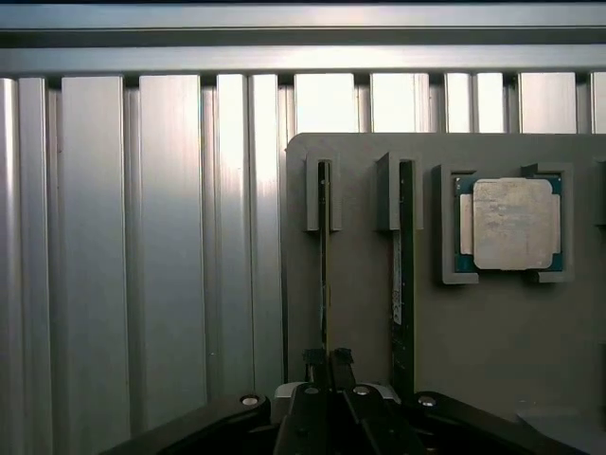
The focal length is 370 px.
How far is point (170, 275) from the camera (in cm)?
19.1
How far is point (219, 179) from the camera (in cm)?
19.4
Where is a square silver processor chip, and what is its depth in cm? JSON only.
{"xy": [516, 210], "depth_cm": 17.5}
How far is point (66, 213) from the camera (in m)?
0.190
